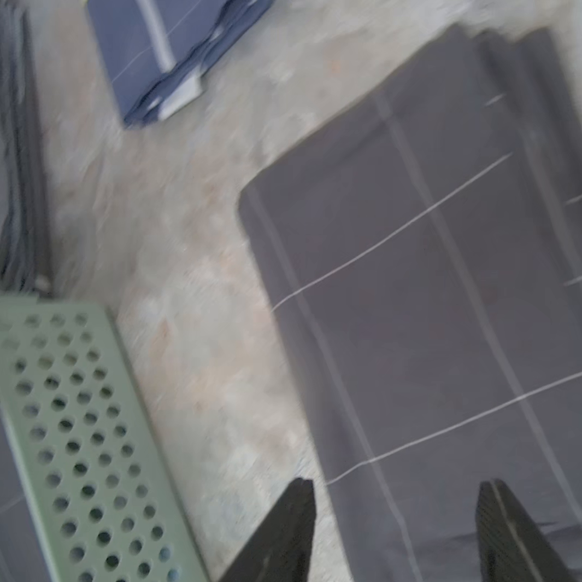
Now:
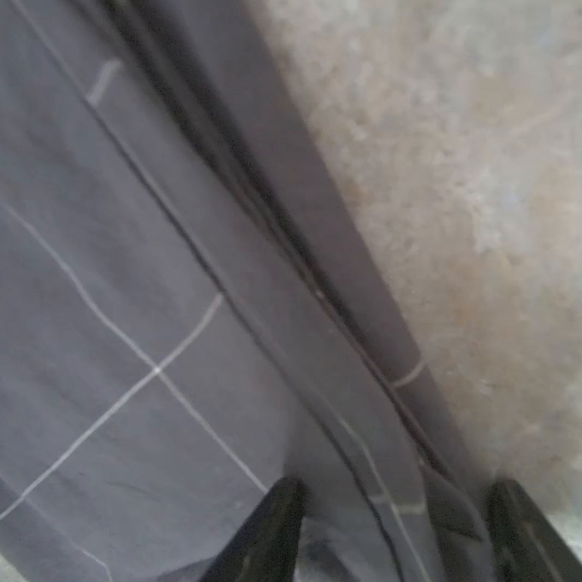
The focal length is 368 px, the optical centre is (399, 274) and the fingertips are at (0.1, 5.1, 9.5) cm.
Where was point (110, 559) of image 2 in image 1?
[414, 519]
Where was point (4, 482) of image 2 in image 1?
[363, 449]
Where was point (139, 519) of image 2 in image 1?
[457, 492]
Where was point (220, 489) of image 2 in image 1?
[532, 481]
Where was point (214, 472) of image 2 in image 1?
[534, 468]
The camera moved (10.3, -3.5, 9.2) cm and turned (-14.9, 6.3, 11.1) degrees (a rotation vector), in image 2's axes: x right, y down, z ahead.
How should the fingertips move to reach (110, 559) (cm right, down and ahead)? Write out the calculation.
In image 1: (414, 519)
Lens distortion: small
Corrected for the turn = (414, 519) rotated by (14.9, -6.3, -11.1) degrees = (407, 396)
Parallax in x = 407 - 110 = 297 px
Pixels from centre = 407 - 399 = 8 px
Depth = (focal length × move right - pixels from centre × move ahead) / parallax = (368 × 10.3 - 8 × 9.2) / 297 = (3790.4 - 73.6) / 297 = 3716.8 / 297 = 12.5 cm
Right of the camera ≈ -9.9 cm
Down from the camera ≈ 9.0 cm
From the fingertips = (right, down, depth) - fingertips = (-9.9, 9.0, 12.5) - (0.1, 5.1, 9.5) = (-10.0, 3.9, 3.0) cm
Between the fingers? no
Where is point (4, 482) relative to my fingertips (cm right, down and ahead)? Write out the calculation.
In image 1: (363, 449)
Lens distortion: small
Corrected for the turn = (363, 449) rotated by (14.9, -6.3, -11.1) degrees = (350, 351)
Parallax in x = 350 - 4 = 346 px
Pixels from centre = 350 - 399 = -49 px
Depth = (focal length × move right - pixels from centre × move ahead) / parallax = (368 × 10.3 - (-49) × 9.2) / 346 = (3790.4 - (-450.8)) / 346 = 4241.2 / 346 = 12.3 cm
Right of the camera ≈ -13.3 cm
Down from the camera ≈ 6.5 cm
From the fingertips = (right, down, depth) - fingertips = (-13.3, 6.5, 12.3) - (0.1, 5.1, 9.5) = (-13.4, 1.4, 2.8) cm
Between the fingers? no
